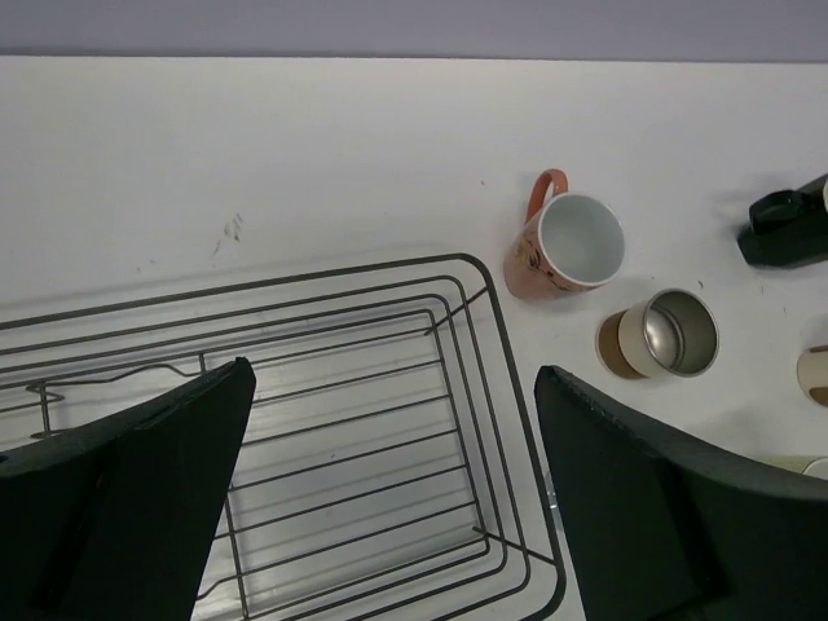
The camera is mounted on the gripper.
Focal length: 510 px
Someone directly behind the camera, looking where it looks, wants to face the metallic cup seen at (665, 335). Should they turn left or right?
right
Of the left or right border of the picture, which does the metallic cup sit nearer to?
right
